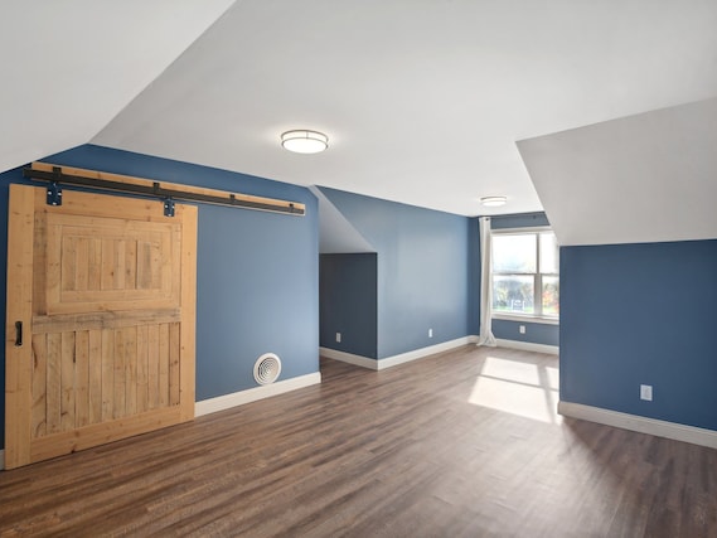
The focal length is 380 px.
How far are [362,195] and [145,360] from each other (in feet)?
10.2

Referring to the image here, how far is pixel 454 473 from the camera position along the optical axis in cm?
263

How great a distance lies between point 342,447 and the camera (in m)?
3.05

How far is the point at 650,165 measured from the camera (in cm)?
266

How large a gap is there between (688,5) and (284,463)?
3315mm

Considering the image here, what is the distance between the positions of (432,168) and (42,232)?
3.25 m

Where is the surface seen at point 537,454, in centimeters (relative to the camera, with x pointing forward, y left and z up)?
(289, -138, -142)

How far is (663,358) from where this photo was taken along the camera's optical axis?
323cm

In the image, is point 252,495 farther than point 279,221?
No

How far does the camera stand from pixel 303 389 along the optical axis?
178 inches

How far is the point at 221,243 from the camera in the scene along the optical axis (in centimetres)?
390

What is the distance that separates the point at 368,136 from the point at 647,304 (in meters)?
2.87

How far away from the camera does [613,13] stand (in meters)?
1.44

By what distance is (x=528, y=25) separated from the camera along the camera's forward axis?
1.54 m

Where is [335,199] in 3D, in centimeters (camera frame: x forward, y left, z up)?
(477, 27, 86)

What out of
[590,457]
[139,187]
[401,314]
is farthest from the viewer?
[401,314]

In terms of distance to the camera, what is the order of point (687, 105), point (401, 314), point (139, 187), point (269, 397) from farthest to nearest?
point (401, 314), point (269, 397), point (139, 187), point (687, 105)

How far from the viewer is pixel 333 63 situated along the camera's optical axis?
1.87 m

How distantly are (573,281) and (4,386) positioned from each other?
15.6 feet

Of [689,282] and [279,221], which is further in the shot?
[279,221]

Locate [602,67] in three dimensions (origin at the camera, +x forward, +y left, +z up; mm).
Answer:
(1835, -1201, 990)

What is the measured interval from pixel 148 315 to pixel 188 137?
156 cm
